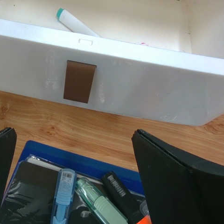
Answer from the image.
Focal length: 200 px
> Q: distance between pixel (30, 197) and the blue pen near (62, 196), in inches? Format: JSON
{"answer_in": 1.9}
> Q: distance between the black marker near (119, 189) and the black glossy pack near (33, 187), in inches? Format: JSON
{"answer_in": 4.8}
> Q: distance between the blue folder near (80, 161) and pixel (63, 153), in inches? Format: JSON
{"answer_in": 1.1}
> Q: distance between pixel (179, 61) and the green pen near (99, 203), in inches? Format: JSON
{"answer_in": 7.9}
